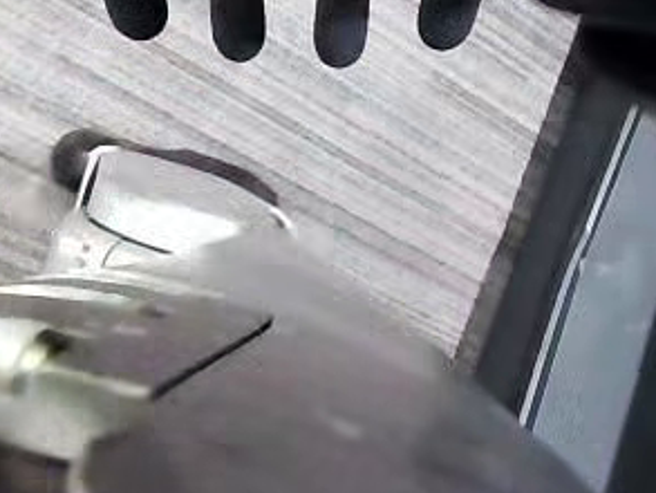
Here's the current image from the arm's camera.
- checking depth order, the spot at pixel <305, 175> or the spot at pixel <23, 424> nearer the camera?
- Closer: the spot at pixel <23, 424>
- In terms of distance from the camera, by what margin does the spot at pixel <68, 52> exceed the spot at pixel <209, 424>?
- 16.8 inches more distance.
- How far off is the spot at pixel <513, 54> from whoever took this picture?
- 28.8 inches, roughly.
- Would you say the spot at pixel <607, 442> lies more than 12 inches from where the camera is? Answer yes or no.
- Yes.
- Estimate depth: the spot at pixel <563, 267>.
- It's 23.8 inches away.
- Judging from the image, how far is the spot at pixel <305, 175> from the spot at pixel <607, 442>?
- It's about 13.9 inches.
